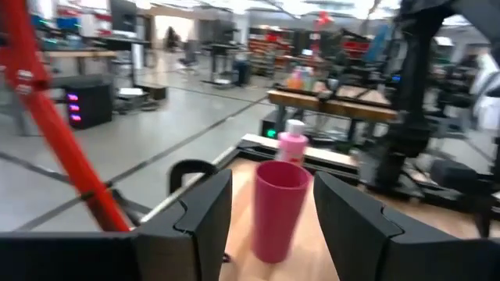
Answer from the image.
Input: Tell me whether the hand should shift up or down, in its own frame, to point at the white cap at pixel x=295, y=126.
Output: Down
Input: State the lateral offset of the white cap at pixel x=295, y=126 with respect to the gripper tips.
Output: Right by 6.6 centimetres
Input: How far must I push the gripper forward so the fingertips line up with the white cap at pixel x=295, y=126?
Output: 33.3 centimetres
